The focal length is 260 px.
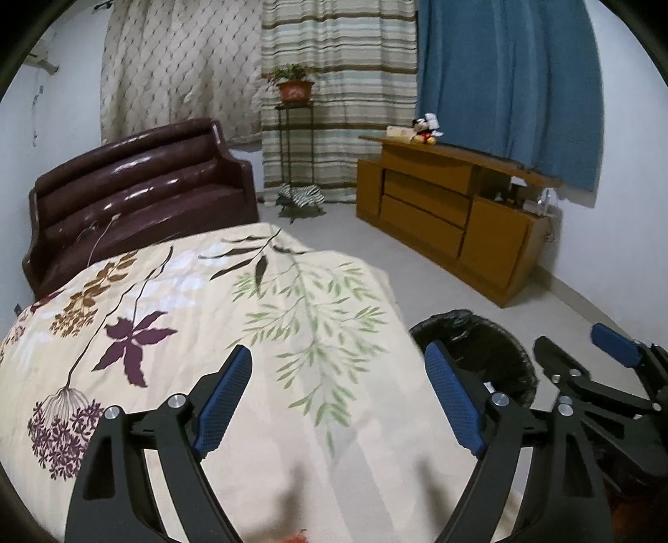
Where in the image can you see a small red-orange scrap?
(297,537)

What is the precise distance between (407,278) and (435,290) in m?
0.17

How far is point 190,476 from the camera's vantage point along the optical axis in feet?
0.13

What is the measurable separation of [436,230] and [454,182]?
1.074ft

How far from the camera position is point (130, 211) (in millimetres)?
1423

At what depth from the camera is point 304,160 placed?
2010 mm

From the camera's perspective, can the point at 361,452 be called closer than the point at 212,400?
No

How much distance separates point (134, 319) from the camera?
10.32 inches

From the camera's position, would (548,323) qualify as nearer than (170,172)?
Yes

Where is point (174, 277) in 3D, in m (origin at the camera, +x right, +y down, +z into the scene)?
(-0.255, -0.005, 0.342)

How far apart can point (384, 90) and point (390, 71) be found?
0.20m

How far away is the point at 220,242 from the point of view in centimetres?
47.0

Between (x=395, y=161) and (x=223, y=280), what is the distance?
4.647 feet

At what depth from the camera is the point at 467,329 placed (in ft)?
1.40

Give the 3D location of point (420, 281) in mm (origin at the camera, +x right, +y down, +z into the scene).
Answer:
(454, 4, 1357)

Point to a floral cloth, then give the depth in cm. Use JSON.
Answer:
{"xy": [188, 301], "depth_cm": 29.9}

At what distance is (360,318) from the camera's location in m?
0.28

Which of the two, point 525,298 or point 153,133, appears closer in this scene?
point 525,298

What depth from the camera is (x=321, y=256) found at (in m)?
0.39
